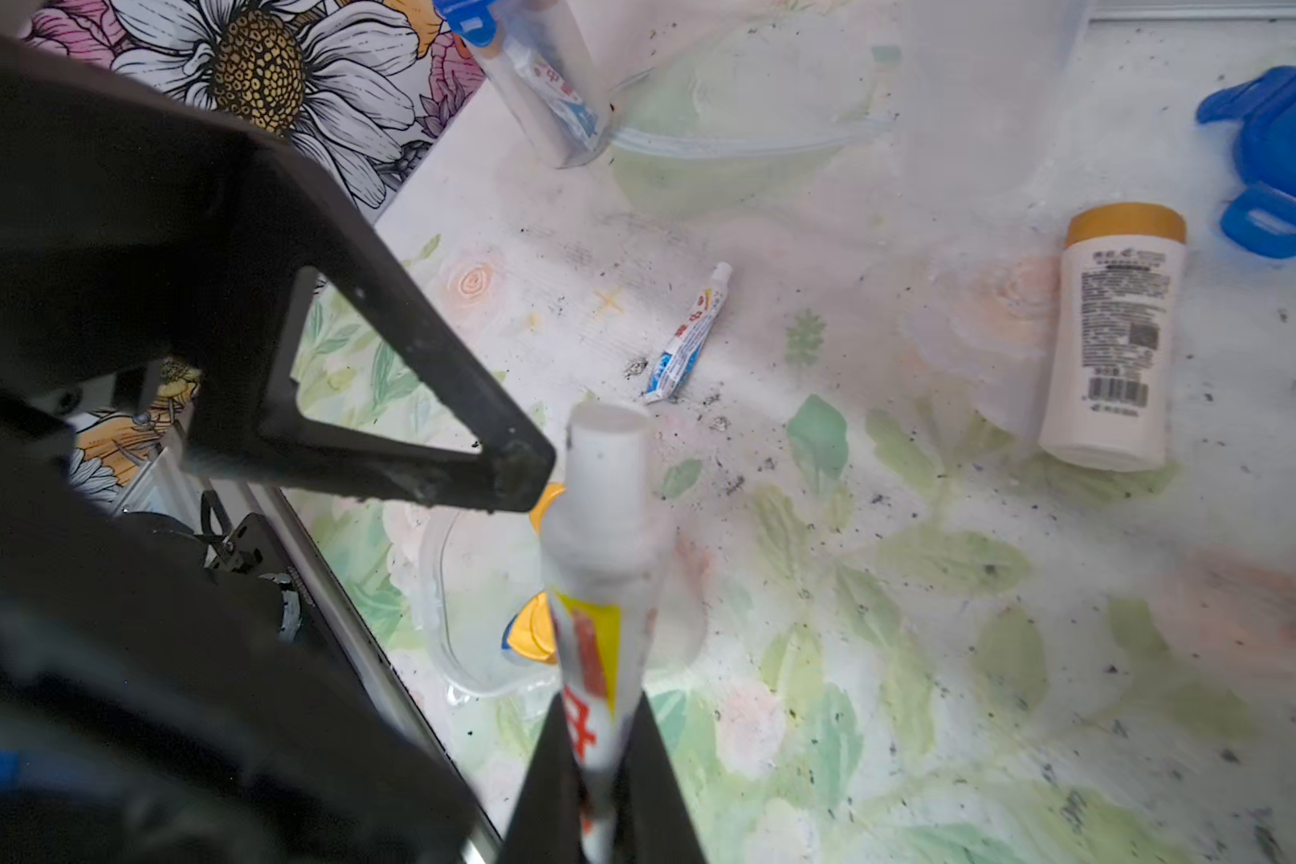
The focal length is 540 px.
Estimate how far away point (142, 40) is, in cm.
44.2
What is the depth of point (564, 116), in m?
0.425
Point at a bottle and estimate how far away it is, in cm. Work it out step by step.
Location: (1126, 246)
Opposite edges: (1100, 468), (1126, 203)
Span in pixels = √((1126 - 1100)² + (468 - 203)²) = 266 px
Physical span ≈ 12.1 cm
Depth = focal length · physical span / span in pixels = 540 · 12.1 / 266 = 24.6 cm
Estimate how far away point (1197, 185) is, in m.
0.263
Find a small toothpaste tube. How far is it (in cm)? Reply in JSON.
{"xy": [682, 350], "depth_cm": 33.0}
